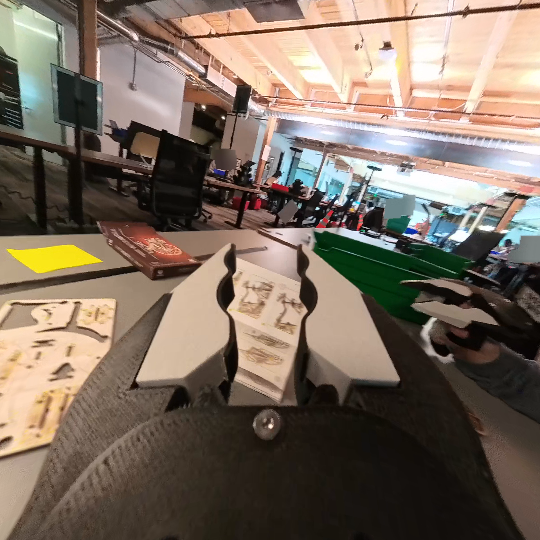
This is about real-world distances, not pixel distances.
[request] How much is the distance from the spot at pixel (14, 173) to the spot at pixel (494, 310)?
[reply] About 511.2 cm.
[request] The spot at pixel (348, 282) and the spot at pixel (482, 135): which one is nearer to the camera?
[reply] The spot at pixel (348, 282).
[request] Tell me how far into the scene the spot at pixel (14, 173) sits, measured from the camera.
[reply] About 322.7 cm.
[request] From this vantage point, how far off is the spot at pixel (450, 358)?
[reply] About 37.5 cm.
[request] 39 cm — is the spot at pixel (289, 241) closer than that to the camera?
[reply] No.
